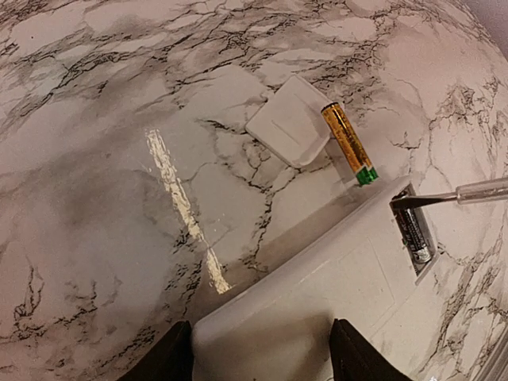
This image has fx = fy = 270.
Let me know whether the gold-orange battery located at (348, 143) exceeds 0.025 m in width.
No.
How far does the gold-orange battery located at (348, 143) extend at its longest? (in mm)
44 mm end to end.
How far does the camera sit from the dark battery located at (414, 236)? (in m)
It's 0.122 m away.
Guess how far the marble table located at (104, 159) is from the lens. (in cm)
It's roughly 10.5 cm from the lens.
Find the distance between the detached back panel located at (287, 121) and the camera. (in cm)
About 13.3 cm from the camera.
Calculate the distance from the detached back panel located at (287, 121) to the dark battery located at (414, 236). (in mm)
Around 89 mm.
